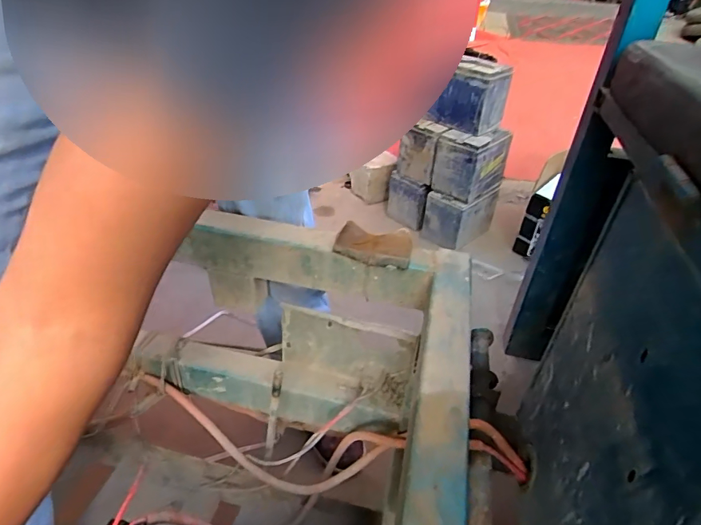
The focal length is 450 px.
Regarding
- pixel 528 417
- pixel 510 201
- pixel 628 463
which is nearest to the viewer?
pixel 628 463

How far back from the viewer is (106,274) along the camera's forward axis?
0.658 ft

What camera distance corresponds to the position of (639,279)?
303 millimetres

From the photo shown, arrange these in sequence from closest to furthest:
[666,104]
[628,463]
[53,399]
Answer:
[53,399] → [628,463] → [666,104]

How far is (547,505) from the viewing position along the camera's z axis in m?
0.365

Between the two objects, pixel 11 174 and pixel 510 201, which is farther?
pixel 510 201

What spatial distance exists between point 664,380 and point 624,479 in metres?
0.065

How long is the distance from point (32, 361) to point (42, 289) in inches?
1.33

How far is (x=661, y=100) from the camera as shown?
0.311 metres

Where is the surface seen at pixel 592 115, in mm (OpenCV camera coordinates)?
(267, -163, 493)

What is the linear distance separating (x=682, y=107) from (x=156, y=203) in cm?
31.8

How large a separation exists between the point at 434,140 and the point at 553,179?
0.397 m

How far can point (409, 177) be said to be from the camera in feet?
5.190

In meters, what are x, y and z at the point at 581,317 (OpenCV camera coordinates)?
(0.193, 0.046, 0.373)

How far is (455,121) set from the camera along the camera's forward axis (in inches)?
58.24

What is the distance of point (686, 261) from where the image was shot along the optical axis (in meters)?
0.243

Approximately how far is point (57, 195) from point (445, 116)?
4.819 ft

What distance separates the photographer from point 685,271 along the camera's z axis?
0.242 meters

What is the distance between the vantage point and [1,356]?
0.205 metres

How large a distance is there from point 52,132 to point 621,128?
47.1 centimetres

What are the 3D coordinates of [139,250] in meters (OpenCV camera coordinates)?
(-0.097, -0.005, 0.205)

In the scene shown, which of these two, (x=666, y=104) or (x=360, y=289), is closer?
(x=666, y=104)

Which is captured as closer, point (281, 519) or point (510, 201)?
point (281, 519)
